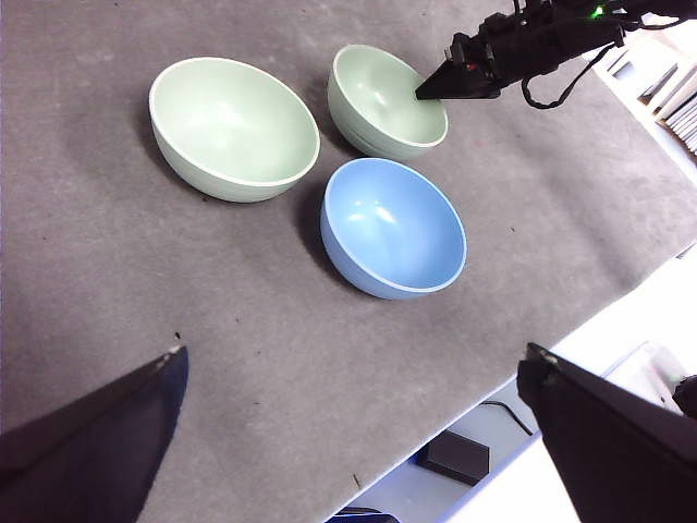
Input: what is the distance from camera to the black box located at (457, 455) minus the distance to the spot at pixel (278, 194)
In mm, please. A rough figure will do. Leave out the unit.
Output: 837
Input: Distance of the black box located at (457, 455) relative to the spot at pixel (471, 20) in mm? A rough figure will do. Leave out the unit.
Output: 991
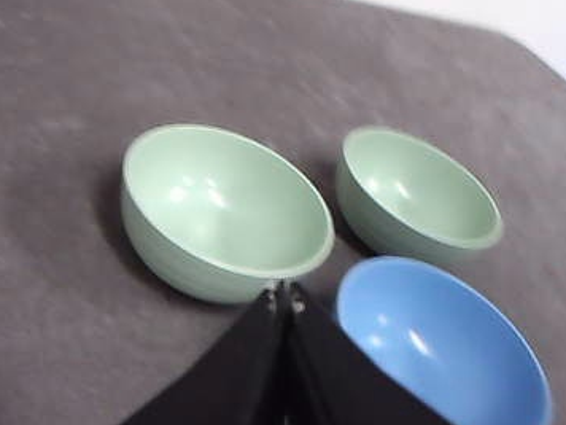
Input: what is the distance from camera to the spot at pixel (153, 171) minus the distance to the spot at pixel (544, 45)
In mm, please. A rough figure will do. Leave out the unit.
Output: -805
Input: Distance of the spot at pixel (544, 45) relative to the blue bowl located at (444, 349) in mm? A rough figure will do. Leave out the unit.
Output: 943
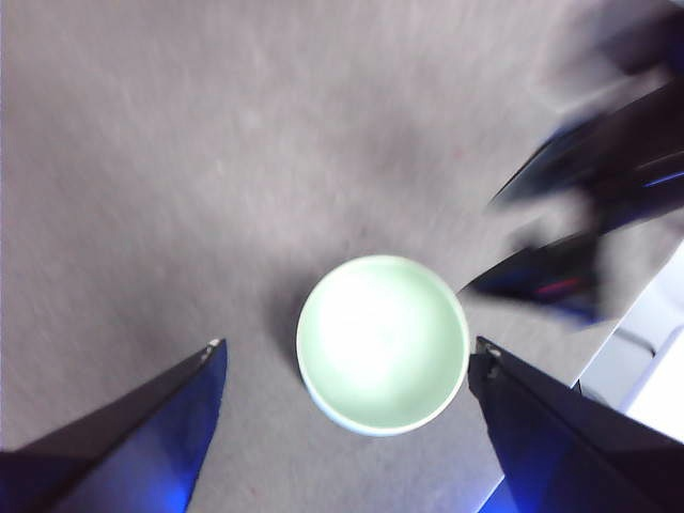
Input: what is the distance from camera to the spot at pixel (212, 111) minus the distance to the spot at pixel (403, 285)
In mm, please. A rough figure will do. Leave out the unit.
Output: 107
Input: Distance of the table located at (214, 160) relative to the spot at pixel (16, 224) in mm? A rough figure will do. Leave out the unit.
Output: 200
